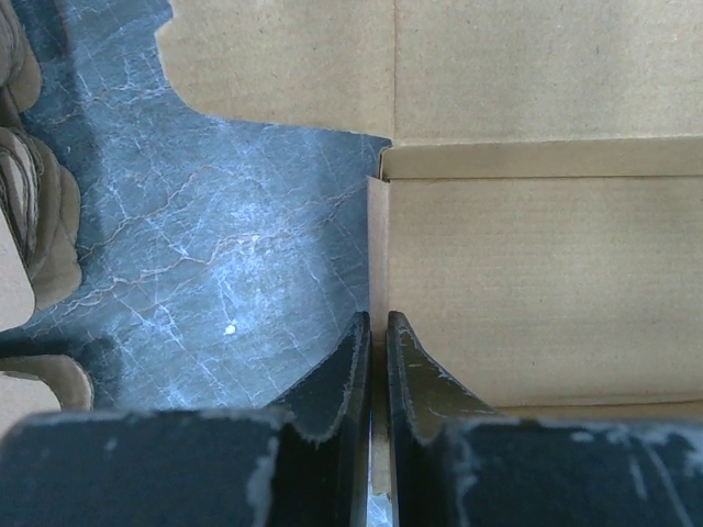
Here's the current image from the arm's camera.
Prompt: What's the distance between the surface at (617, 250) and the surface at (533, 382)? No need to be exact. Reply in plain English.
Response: The 3D distance between the surface at (617, 250) and the surface at (533, 382) comes to 6 centimetres.

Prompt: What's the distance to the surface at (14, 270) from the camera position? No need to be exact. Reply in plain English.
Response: The range from the camera to the surface at (14, 270) is 14 centimetres.

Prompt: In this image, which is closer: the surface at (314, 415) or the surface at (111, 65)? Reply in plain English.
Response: In this photo, of the surface at (314, 415) and the surface at (111, 65), the one closer to the camera is the surface at (314, 415).

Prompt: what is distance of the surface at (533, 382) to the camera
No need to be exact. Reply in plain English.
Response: From where the picture was taken, the surface at (533, 382) is about 18 centimetres away.

